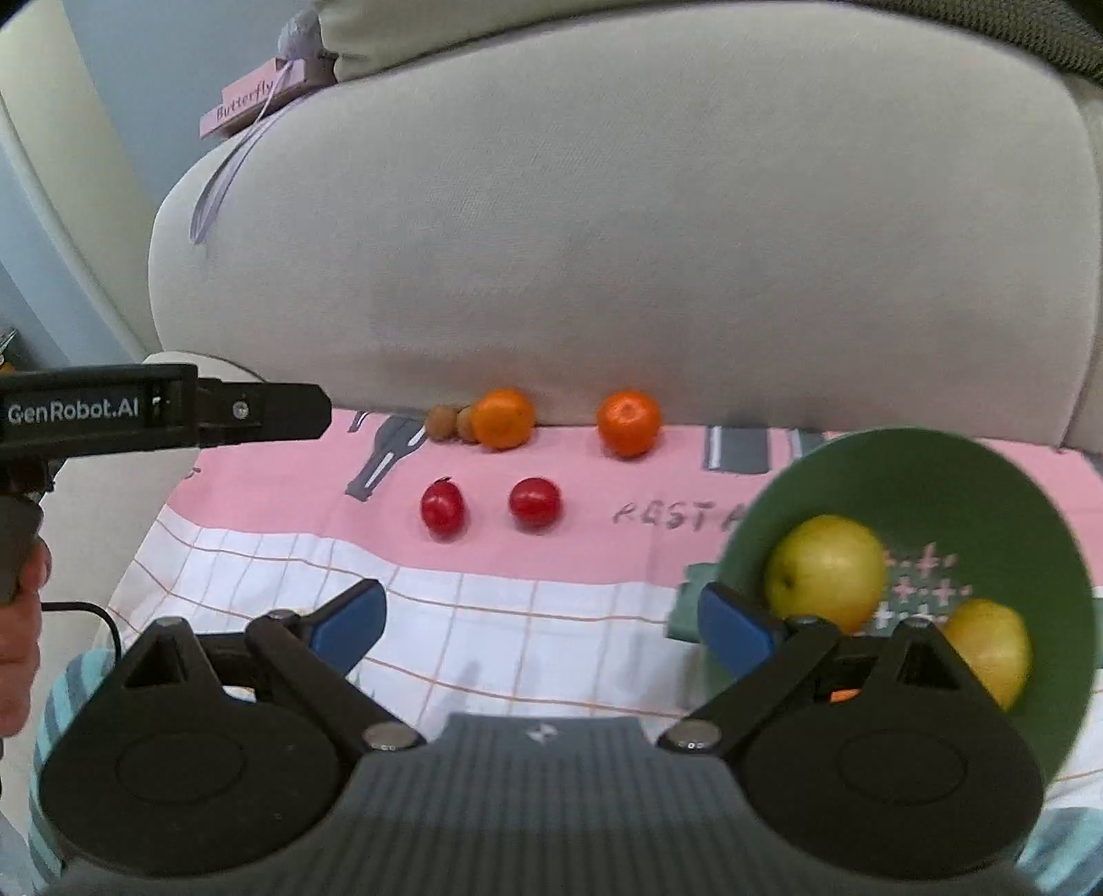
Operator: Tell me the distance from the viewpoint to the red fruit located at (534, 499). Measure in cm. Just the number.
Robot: 30.0
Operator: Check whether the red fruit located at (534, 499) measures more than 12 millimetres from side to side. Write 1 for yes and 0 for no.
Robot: 1
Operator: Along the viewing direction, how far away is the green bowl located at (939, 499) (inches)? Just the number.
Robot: 8.1
